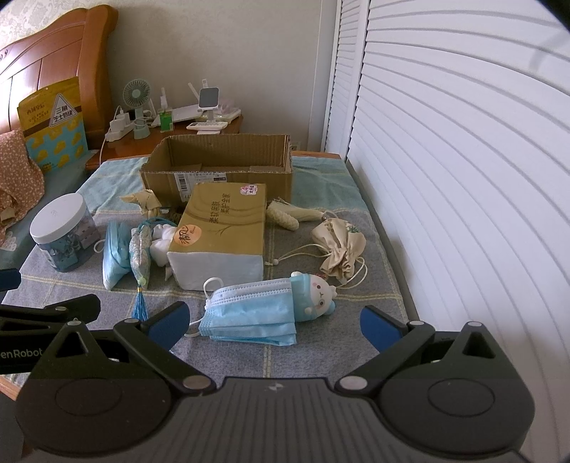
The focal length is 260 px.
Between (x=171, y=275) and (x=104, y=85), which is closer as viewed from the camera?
(x=171, y=275)

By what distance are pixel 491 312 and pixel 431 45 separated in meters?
0.292

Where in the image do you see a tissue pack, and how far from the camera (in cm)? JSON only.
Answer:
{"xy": [220, 228], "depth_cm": 27.3}

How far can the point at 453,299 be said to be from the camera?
0.215 metres

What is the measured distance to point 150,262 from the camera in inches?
11.09

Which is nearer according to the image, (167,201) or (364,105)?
(167,201)

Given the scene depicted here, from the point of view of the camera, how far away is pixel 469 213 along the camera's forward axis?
19.6cm

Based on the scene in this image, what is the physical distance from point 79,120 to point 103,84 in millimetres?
168

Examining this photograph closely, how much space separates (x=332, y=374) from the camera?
223 mm

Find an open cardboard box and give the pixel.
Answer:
(220, 167)

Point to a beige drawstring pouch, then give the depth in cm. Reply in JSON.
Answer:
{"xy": [338, 242], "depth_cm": 29.6}

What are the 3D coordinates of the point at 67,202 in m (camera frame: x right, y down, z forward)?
(-0.305, -0.063, 0.297)

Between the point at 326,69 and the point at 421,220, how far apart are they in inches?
33.23

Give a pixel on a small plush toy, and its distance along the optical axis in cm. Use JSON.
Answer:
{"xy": [317, 292], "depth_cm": 24.2}

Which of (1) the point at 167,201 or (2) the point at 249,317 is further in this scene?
(1) the point at 167,201

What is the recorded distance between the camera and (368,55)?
39.9 cm

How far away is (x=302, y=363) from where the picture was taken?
23.1 centimetres

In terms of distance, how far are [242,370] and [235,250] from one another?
0.373 feet

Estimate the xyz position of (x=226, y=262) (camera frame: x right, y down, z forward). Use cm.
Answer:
(-4.8, 1.7, 25.7)

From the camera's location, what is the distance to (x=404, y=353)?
0.069 meters

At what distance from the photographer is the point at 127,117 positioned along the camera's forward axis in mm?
802
